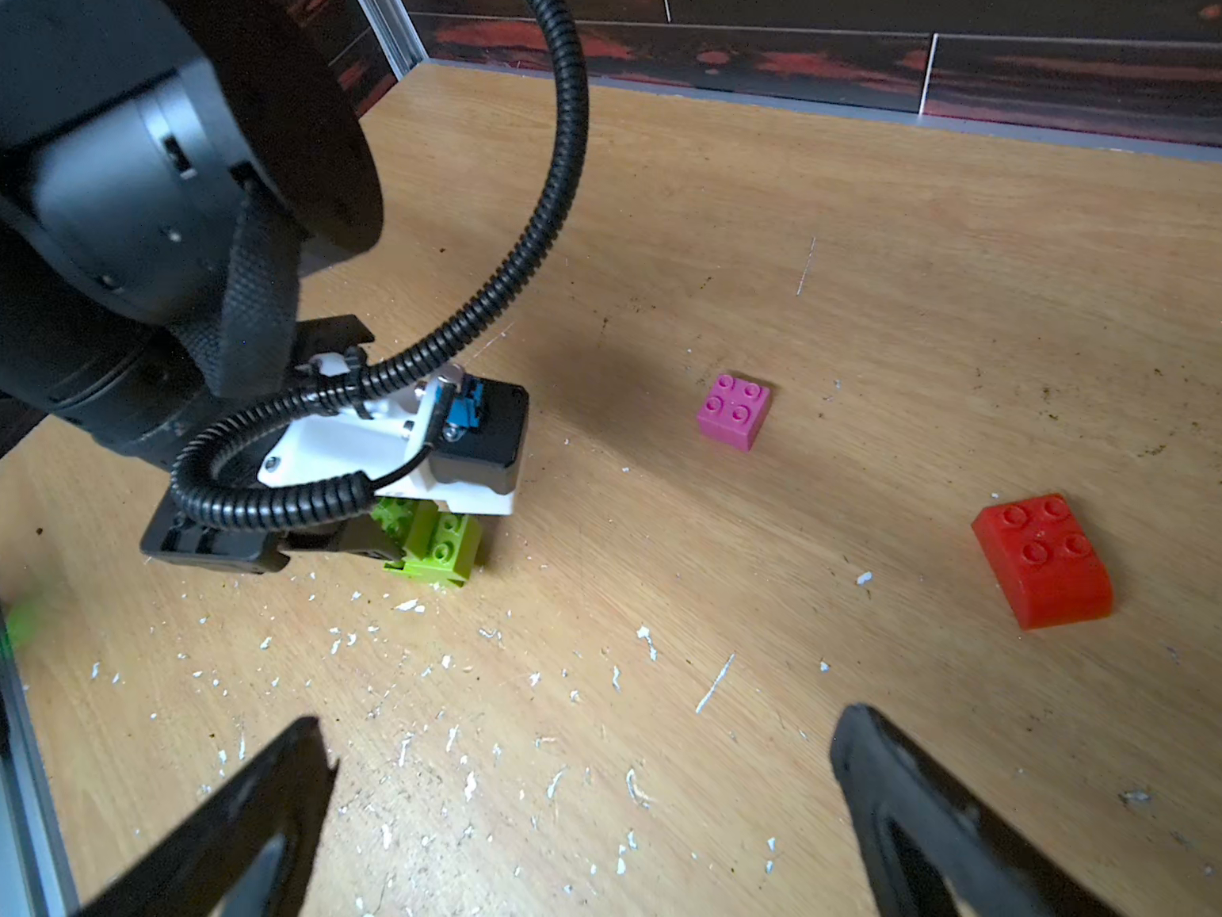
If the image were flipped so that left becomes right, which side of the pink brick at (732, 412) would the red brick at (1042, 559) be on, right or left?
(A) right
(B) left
(B) left
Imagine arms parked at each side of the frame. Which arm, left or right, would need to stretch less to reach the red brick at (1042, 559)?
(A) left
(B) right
(B) right
